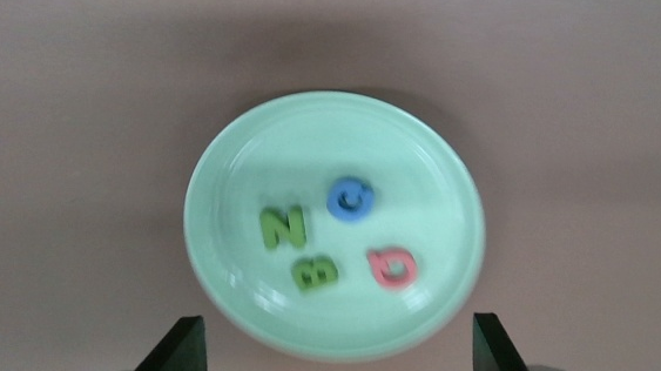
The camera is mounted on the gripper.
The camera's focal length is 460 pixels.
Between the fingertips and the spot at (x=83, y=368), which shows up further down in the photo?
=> In the photo, the spot at (x=83, y=368) appears further down.
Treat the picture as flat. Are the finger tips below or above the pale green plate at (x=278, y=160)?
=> In the picture, the finger tips are below the pale green plate at (x=278, y=160).
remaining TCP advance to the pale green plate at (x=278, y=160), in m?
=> 0.150 meters more.
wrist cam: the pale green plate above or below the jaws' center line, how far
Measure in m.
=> Just 0.040 meters up.
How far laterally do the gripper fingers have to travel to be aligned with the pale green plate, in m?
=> Best guess: 0.049 meters to the left.
